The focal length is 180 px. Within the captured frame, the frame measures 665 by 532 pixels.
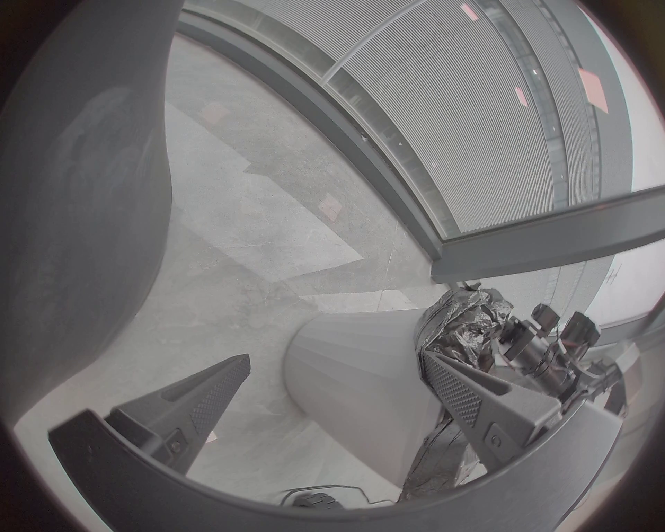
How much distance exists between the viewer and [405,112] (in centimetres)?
34.1

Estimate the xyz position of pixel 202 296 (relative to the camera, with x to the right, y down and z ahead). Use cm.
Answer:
(-17.4, 3.9, 20.5)

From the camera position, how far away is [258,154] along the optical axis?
0.28 meters

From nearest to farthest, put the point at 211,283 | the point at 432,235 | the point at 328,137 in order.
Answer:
the point at 211,283, the point at 328,137, the point at 432,235

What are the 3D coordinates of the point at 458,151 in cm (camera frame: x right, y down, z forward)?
(36.5, -33.8, 39.6)

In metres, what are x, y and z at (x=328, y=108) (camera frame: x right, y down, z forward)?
(-0.010, -0.387, 0.348)

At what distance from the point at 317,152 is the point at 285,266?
0.27 m

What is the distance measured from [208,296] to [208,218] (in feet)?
0.36

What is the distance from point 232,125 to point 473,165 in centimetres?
62.4

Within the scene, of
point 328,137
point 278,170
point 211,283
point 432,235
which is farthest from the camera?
point 432,235

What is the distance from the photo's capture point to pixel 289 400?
0.842 feet

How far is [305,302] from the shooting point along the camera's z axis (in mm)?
304

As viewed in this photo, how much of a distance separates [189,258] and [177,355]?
5.10 inches

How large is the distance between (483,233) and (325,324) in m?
0.62

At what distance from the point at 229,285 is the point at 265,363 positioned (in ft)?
0.42

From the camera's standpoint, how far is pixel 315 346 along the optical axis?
0.22m

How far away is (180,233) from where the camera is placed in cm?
19.3

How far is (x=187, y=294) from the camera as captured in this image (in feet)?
0.63

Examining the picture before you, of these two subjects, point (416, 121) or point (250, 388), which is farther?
point (416, 121)

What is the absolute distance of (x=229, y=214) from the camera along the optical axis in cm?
23.8

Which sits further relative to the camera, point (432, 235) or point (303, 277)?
point (432, 235)

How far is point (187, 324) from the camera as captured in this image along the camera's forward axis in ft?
0.62

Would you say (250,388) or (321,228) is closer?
(250,388)
